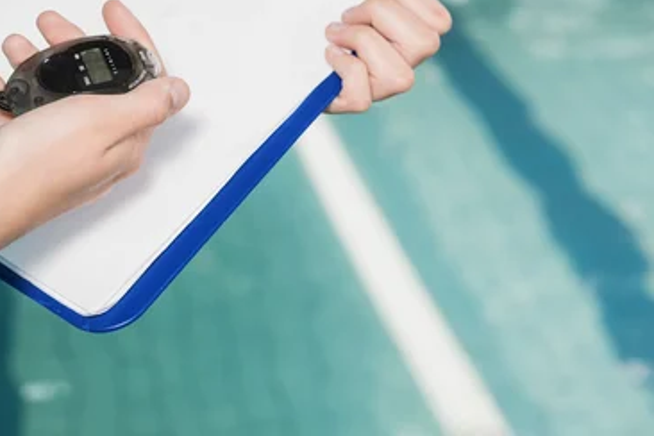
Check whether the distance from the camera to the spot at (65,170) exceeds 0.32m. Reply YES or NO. YES
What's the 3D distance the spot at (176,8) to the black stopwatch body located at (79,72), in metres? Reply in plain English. 0.128m
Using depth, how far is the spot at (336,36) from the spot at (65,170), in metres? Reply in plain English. Roughly 0.216m.
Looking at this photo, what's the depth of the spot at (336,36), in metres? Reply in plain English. Looks like 0.884m.
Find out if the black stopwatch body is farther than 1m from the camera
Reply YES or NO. NO
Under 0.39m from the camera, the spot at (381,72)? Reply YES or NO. NO
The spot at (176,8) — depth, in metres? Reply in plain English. The spot at (176,8) sits about 0.929m away.
